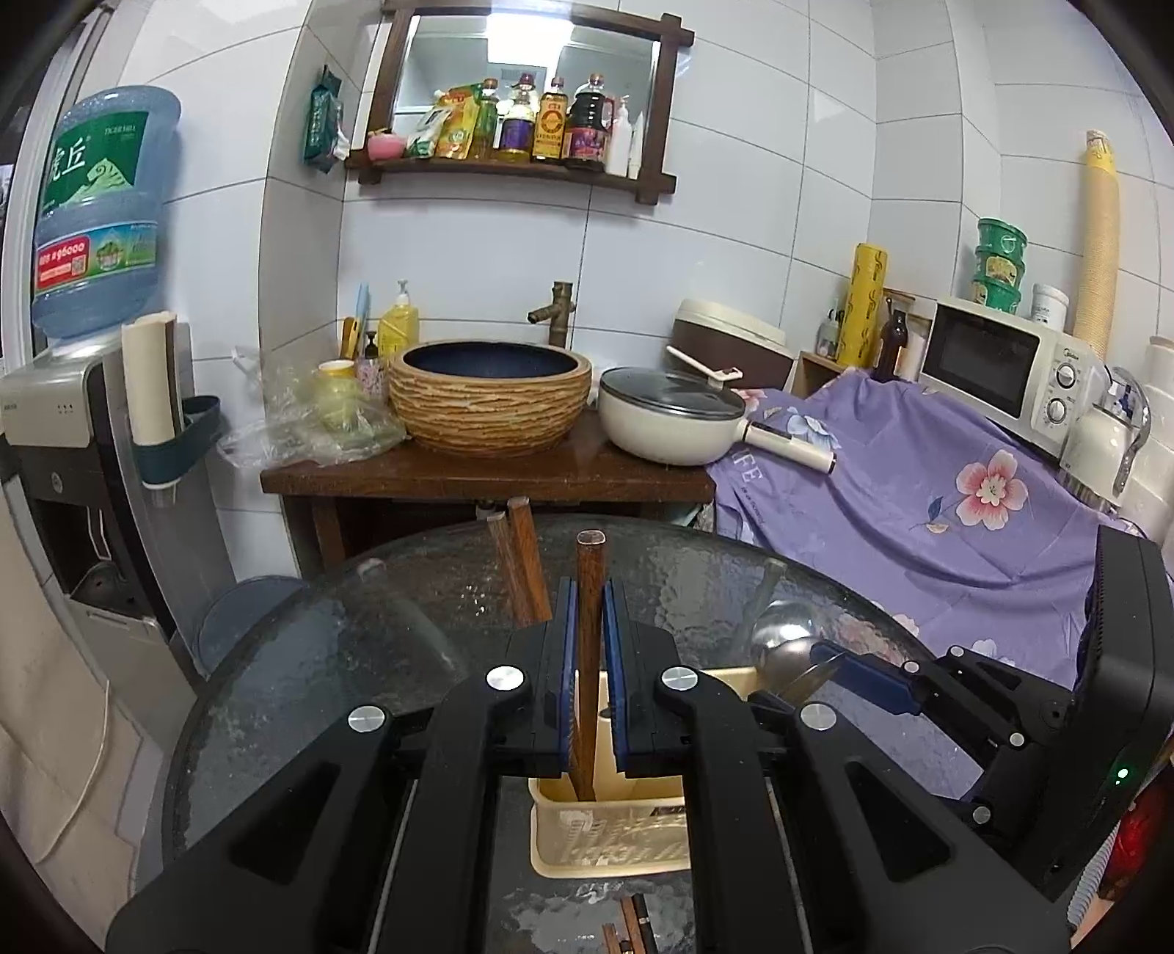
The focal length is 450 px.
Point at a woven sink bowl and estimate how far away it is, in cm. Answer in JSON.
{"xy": [491, 397], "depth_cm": 66.3}
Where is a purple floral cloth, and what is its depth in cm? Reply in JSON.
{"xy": [917, 514], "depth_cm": 69.7}
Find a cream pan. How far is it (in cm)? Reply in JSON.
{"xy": [672, 425], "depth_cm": 73.3}
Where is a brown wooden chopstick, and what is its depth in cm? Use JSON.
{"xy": [590, 564], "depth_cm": 12.9}
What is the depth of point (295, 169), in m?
0.528
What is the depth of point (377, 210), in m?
0.834
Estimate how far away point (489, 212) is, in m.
0.897
